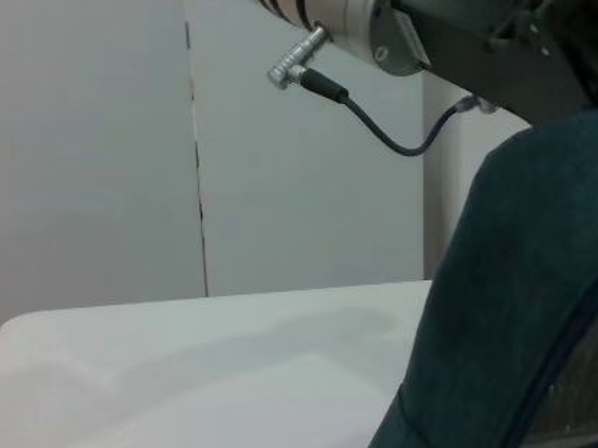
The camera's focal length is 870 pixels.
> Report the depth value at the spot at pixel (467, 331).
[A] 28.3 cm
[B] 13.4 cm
[A]
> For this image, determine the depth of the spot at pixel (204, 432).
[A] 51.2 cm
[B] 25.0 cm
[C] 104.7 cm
[A]
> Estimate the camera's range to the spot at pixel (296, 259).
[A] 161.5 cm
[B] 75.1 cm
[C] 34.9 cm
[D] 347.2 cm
[A]
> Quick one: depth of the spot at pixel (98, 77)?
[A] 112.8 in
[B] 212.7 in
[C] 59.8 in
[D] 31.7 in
[C]
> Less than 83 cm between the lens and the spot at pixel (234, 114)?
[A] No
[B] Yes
[A]
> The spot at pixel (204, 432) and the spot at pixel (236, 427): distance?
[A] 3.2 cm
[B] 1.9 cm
[B]
